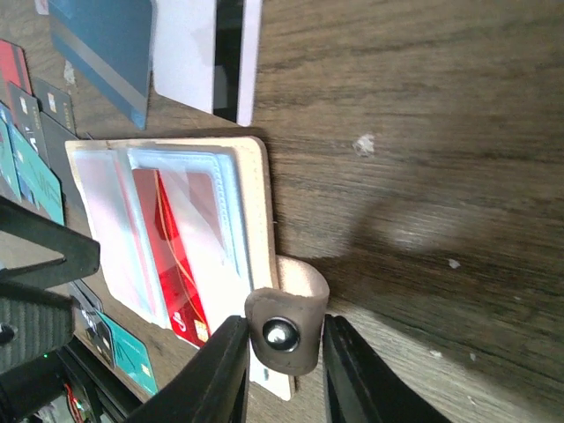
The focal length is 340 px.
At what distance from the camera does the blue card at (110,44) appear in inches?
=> 5.7 inches
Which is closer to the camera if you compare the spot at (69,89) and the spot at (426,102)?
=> the spot at (426,102)
